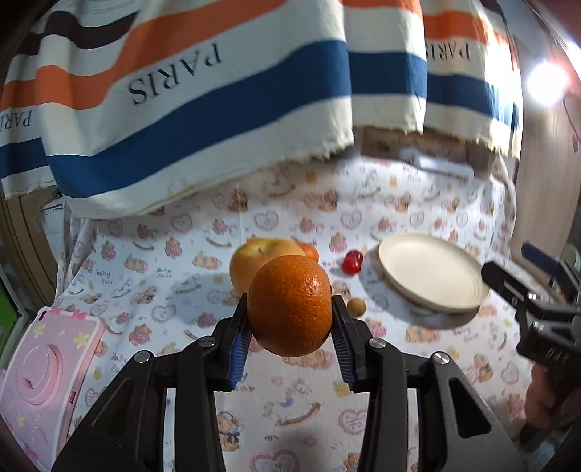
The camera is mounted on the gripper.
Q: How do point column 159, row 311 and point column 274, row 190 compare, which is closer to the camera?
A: The nearer one is point column 159, row 311.
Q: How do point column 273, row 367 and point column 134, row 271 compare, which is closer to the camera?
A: The nearer one is point column 273, row 367.
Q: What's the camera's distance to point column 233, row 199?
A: I'd estimate 30.3 centimeters.
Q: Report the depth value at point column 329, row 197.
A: Estimated at 31.3 centimeters.
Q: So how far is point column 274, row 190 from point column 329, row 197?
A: Estimated: 7.9 centimeters.
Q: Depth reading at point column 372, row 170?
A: Estimated at 30.0 centimeters.
